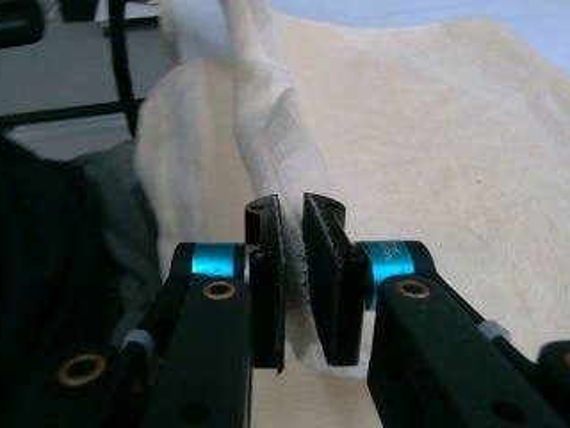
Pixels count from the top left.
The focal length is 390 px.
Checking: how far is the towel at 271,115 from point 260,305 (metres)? 0.118
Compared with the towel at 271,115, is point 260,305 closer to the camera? Yes.
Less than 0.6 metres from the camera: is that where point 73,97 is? No.
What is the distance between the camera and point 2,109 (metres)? 1.357
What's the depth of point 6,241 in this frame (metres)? 0.248
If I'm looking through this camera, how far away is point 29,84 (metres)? 1.474
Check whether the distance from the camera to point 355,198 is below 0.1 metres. No.
